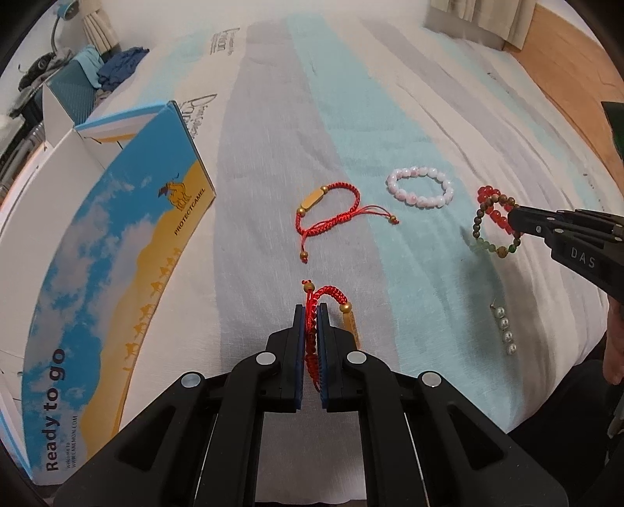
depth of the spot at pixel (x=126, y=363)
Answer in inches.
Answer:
5.8 inches.
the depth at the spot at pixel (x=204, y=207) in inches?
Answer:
8.8 inches.
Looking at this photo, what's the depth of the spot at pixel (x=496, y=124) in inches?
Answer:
13.4 inches.
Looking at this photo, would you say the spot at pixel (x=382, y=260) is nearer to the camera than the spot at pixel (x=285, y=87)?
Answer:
Yes.
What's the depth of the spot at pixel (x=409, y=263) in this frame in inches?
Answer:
8.1 inches.
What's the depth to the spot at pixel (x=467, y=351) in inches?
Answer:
6.7 inches.
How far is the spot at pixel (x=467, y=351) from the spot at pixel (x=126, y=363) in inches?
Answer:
11.9 inches.
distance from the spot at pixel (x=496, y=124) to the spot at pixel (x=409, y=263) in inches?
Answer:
17.5 inches.
